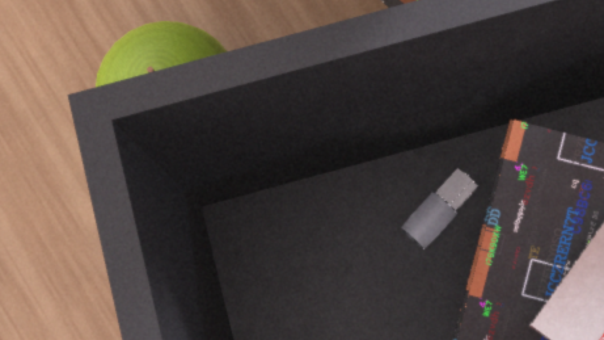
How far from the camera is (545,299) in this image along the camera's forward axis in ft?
1.45

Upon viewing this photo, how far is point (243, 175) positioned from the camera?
1.673ft

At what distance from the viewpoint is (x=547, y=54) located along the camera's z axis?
445 millimetres

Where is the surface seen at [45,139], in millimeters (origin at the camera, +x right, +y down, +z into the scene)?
(-118, -14, 566)

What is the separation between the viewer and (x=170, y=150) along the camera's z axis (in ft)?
1.45

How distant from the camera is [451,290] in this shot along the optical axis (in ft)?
1.75

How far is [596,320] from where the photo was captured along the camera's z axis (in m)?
0.42

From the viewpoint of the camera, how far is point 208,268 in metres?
0.52

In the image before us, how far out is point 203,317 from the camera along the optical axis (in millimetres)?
468
